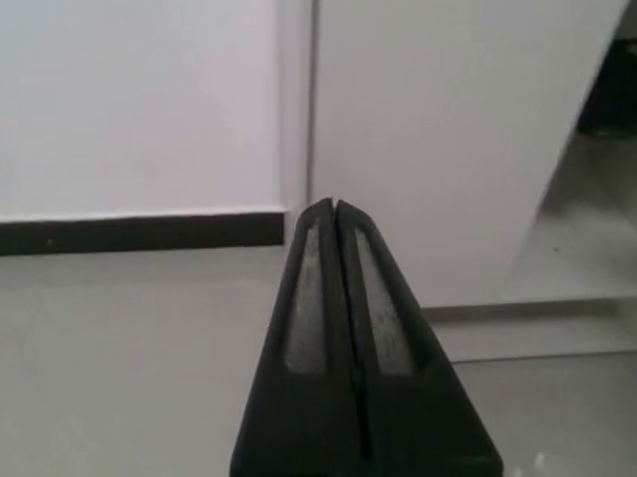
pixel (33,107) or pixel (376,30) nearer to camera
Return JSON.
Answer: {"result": "pixel (376,30)"}
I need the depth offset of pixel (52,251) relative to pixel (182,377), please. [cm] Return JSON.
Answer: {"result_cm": 10.0}
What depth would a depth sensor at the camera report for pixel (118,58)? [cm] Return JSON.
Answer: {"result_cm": 56.5}
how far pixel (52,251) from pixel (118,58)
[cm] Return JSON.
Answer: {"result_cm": 30.8}
